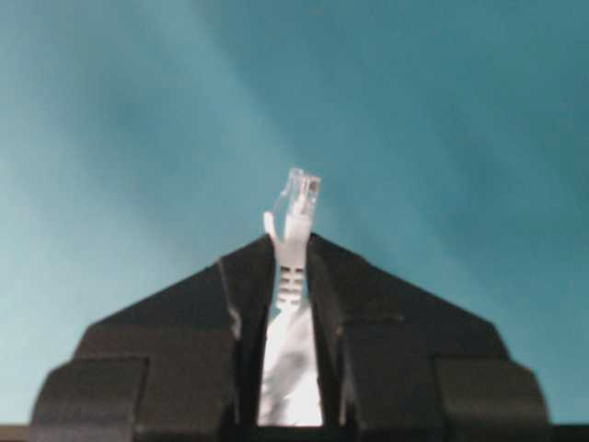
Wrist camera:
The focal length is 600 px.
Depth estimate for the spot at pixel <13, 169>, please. 10 in
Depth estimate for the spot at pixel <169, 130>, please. 10 in
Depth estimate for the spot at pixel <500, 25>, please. 9 in
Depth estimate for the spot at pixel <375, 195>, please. 9 in
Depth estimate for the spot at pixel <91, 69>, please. 10 in
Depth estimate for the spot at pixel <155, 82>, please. 10 in
